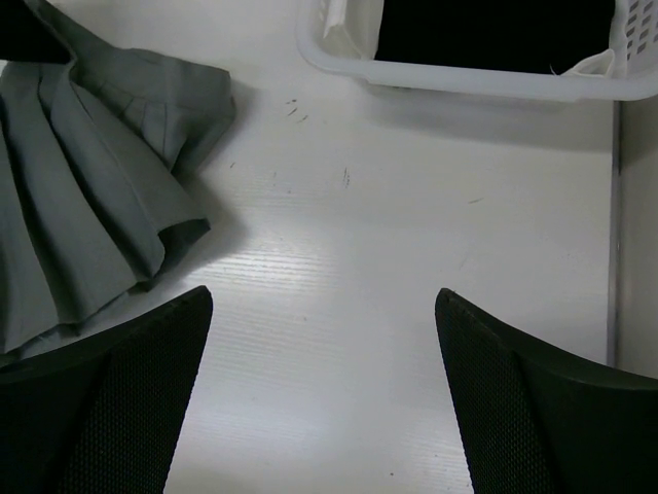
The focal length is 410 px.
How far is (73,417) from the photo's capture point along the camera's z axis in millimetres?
72

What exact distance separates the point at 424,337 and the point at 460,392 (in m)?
0.249

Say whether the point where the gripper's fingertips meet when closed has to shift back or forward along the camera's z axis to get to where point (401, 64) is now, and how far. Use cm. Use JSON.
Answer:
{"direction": "forward", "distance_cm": 13.6}

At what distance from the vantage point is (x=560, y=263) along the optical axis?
13.71 inches

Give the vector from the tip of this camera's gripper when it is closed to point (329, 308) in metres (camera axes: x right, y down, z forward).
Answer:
(-0.002, 0.040, 0.227)

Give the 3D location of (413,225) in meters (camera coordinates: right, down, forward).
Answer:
(0.070, -0.017, 0.373)

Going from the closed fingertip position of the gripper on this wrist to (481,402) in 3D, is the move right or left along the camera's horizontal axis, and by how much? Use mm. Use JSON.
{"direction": "right", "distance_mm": 41}

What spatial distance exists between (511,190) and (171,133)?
0.315 meters

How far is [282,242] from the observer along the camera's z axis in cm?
39.1

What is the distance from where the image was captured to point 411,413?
35.3 cm

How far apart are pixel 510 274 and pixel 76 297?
0.403m

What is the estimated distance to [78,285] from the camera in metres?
0.382

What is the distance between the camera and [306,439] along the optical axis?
365 millimetres

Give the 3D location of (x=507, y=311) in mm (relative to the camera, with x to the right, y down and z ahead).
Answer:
(148, 59, 351)

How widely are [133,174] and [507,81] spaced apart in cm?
31.1

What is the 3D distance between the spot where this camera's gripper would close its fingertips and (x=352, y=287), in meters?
0.228

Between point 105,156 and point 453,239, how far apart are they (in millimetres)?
329

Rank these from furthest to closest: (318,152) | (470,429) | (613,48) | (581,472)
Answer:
(318,152) > (613,48) > (470,429) > (581,472)

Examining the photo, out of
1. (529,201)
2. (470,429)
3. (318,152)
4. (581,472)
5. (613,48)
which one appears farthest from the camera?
(318,152)

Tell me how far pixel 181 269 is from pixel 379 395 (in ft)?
0.748

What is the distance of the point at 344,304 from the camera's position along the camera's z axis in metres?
0.374

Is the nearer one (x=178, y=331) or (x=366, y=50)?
(x=178, y=331)

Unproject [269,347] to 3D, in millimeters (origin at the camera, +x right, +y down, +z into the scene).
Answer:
(-64, 97, 380)

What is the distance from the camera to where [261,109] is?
1.352ft

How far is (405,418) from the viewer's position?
35.4 centimetres

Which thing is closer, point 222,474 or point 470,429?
point 470,429

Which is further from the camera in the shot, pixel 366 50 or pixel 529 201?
pixel 529 201
